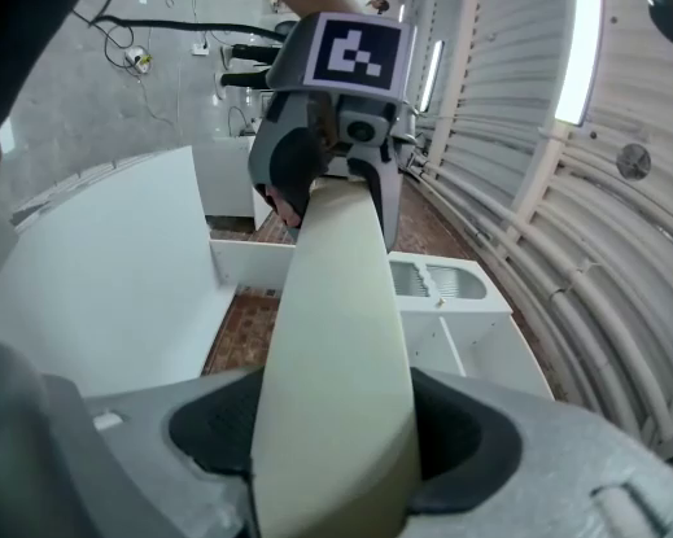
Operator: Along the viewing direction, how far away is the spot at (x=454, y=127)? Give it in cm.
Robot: Approx. 238.7 centimetres.
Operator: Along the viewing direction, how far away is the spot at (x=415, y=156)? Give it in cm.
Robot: Approx. 297.3 centimetres.
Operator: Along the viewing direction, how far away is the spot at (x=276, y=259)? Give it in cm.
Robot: Approx. 80.4 centimetres.
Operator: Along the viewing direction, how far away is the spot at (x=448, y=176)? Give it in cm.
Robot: Approx. 198.1 centimetres.
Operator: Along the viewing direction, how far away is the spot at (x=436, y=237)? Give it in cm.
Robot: Approx. 165.4 centimetres.
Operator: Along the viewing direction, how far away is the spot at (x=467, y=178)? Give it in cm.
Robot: Approx. 218.0 centimetres.
